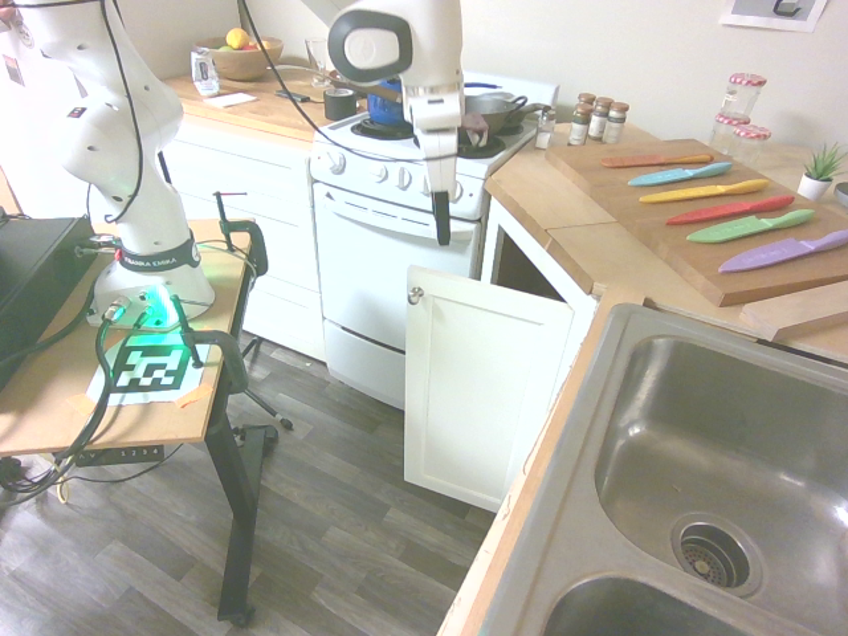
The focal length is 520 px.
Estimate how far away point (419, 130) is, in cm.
68.0
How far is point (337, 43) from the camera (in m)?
0.655
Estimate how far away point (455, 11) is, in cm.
65.5
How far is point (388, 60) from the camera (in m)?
0.658
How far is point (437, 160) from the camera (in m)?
0.684
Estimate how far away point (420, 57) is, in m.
0.671
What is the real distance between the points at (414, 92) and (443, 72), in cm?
4.6
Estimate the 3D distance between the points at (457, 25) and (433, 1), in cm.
4.3
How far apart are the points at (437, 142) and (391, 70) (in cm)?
10.8
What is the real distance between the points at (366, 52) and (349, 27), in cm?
3.4
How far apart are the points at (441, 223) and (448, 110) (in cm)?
16.6
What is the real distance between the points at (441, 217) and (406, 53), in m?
0.224
